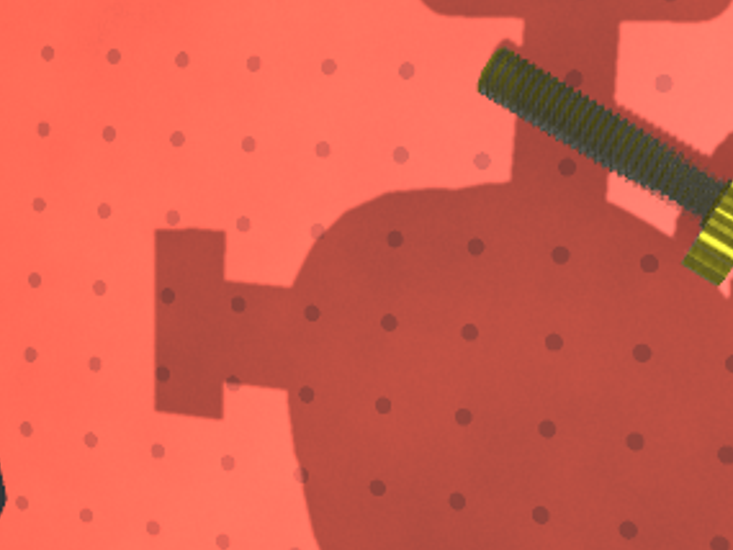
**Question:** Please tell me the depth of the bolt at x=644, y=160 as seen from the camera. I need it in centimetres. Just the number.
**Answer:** 14.4

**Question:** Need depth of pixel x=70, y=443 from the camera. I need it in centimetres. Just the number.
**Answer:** 21.3

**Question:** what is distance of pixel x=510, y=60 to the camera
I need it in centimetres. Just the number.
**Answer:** 15.2

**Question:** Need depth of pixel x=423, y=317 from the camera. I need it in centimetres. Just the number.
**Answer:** 17.8

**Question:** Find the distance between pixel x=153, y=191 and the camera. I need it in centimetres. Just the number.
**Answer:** 19.9

